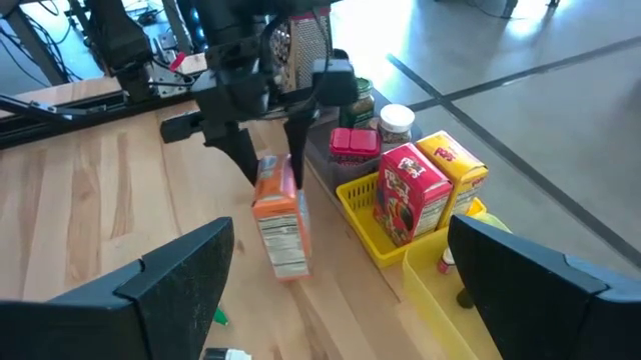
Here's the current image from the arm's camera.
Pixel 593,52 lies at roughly 241.2 centimetres from the camera.
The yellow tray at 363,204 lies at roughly 45.2 centimetres from the camera.
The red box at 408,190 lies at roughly 34.6 centimetres from the camera.
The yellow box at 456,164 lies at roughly 34.4 centimetres from the camera.
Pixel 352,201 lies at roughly 43.9 centimetres from the camera.
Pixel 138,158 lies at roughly 54.6 centimetres from the camera.
